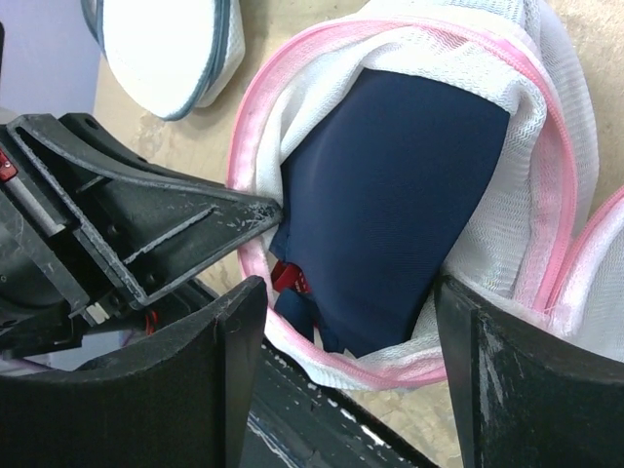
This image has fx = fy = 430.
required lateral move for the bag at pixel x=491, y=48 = right
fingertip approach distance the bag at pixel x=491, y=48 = 0.041 metres
